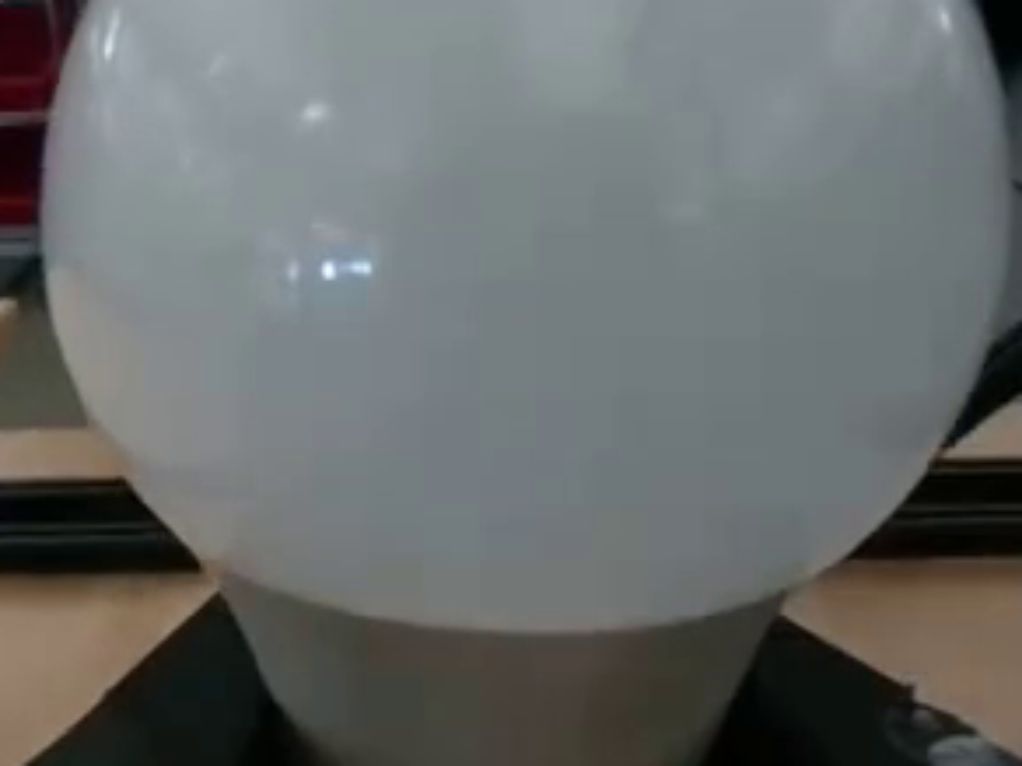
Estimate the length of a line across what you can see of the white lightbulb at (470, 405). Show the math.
True size ≈ 4.6 cm
Edges: (85, 405), (960, 405)
Size in pixels = 960 - 85 = 875 px
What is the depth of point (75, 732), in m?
0.07
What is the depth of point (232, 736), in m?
0.07
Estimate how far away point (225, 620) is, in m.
0.09
